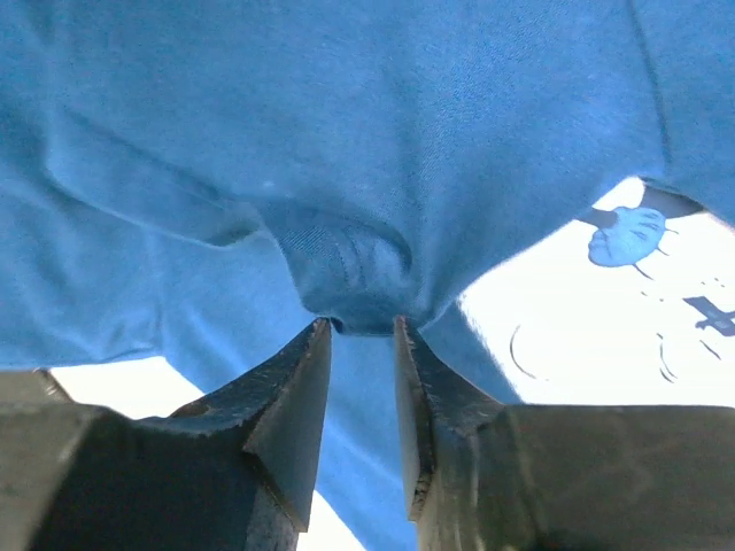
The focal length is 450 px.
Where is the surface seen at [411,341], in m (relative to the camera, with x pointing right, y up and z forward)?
(0.009, -0.018, 0.119)

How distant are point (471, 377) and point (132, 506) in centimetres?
15.2

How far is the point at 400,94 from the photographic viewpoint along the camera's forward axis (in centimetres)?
14.1

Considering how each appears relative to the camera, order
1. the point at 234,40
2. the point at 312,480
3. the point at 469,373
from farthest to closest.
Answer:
the point at 469,373
the point at 234,40
the point at 312,480

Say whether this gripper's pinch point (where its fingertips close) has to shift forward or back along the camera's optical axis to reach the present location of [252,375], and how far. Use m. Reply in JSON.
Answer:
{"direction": "back", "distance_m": 0.053}

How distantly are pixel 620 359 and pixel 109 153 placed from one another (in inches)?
7.88

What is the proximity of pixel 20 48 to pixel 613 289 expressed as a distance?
0.224 meters

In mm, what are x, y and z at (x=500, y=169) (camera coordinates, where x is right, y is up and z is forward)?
(38, 32, 139)

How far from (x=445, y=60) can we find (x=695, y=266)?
0.104m

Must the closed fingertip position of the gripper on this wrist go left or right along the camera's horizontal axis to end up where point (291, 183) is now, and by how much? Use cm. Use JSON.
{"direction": "left", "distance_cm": 2.5}

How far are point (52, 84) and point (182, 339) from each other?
0.106m

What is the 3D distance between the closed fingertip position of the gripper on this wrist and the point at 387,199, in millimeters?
44

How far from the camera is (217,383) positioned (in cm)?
19.8

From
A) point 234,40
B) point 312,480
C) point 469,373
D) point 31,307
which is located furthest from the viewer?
point 31,307

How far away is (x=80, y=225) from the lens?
0.585 ft

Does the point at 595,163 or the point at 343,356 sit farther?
the point at 343,356

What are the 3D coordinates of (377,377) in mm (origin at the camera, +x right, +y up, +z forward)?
(0, -43, 189)

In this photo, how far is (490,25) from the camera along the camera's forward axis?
128 millimetres

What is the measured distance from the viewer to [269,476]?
70 millimetres

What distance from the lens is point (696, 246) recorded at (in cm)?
14.2

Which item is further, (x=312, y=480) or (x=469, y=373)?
(x=469, y=373)

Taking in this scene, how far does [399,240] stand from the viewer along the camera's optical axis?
6.08 inches

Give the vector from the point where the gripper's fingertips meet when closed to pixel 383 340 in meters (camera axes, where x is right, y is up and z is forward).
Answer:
(0.008, -0.008, 0.031)

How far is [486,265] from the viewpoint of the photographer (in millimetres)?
147

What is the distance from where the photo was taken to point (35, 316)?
205 mm

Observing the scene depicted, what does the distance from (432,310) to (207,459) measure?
0.114m

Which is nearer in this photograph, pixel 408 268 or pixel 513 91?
pixel 513 91
